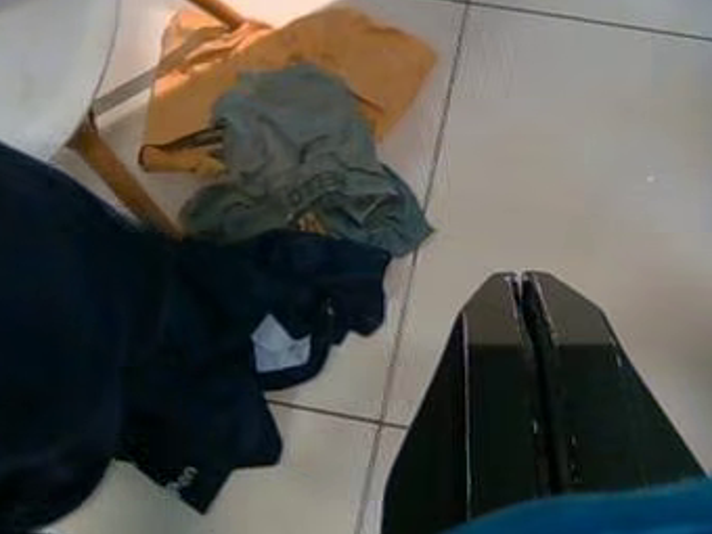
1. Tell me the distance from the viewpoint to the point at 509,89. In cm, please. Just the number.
102.0
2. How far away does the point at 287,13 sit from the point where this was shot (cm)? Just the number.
107.5
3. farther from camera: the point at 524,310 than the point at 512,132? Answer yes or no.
No.
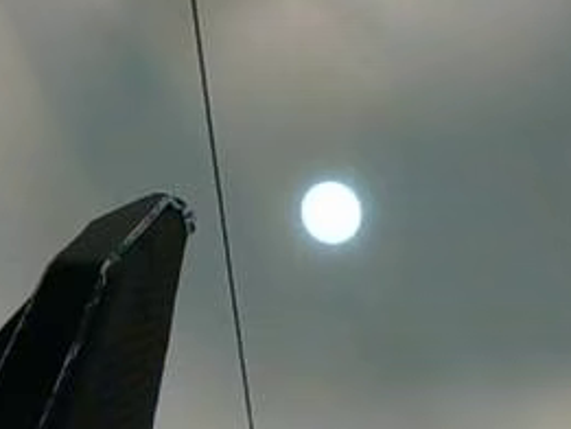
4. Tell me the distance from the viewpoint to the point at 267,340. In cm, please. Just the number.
77.8
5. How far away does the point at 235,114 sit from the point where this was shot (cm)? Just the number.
76.5
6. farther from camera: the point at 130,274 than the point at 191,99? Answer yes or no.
No.
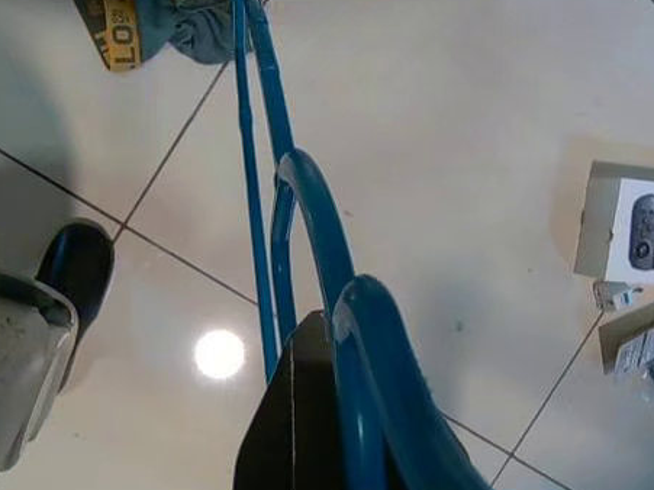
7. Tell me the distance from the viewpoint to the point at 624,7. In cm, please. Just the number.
75.3
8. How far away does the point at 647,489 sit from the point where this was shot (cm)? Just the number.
89.0
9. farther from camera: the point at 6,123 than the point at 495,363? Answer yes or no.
No.
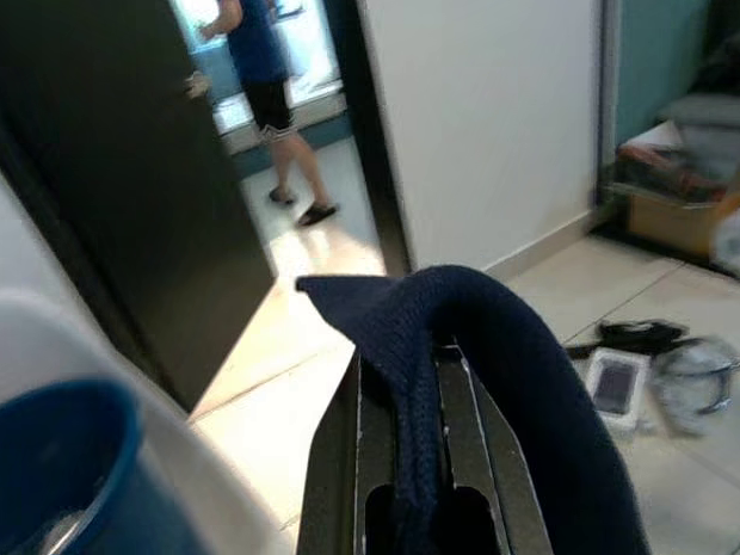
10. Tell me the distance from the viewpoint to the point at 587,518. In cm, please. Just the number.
10.2
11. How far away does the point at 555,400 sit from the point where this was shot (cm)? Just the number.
10.1
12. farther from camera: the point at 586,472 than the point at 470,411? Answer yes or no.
Yes.
